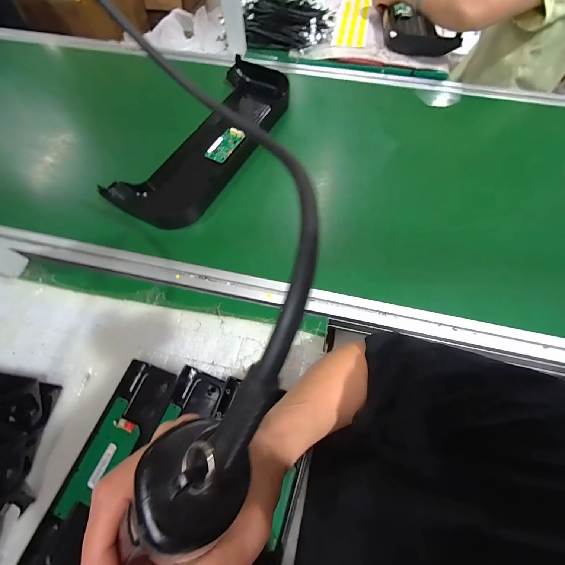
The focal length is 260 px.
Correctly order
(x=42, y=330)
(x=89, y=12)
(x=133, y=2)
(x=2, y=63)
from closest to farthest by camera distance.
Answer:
1. (x=42, y=330)
2. (x=2, y=63)
3. (x=89, y=12)
4. (x=133, y=2)

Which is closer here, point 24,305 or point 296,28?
point 24,305

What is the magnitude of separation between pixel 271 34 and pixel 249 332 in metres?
0.846

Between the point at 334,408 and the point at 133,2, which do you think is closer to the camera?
the point at 334,408

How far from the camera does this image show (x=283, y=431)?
0.203 m

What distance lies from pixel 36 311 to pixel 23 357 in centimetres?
7.9

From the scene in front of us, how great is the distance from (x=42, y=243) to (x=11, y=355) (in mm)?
212

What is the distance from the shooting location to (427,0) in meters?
0.614

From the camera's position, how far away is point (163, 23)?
111.5 centimetres

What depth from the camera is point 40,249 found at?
1.643 ft

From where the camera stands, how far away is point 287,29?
0.738 metres

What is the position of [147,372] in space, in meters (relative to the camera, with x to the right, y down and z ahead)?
(-0.201, 0.135, 0.395)

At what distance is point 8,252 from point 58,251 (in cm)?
7.0

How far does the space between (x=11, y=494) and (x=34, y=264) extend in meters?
0.364

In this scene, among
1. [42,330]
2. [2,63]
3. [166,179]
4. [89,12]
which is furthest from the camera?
[89,12]

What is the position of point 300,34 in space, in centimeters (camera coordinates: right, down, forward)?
(5.0, -68.2, 73.0)

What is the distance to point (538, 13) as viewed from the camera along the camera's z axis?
58.5 cm

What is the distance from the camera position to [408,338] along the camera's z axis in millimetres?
285

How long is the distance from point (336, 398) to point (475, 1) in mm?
840

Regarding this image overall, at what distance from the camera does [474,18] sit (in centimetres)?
57.9

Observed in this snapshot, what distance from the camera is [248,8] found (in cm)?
75.5

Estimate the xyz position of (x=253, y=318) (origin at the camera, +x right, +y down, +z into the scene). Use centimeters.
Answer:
(-4.8, 6.0, 43.8)

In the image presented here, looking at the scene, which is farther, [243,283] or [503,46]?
[503,46]
